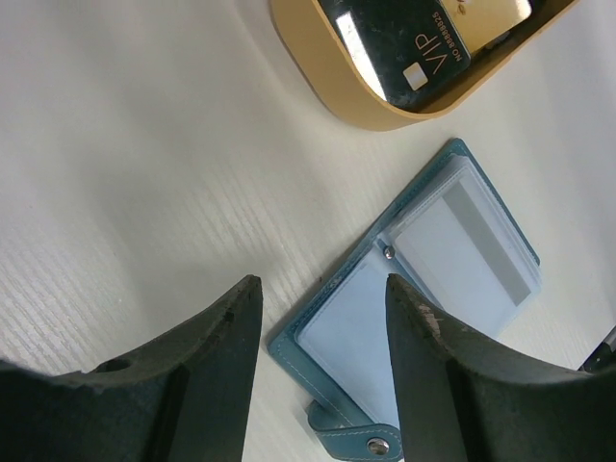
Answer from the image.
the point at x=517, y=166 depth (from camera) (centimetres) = 26
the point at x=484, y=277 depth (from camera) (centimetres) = 22
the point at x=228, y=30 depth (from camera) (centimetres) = 18
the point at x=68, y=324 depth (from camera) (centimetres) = 16
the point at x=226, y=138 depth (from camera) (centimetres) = 18
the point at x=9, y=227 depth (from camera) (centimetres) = 15
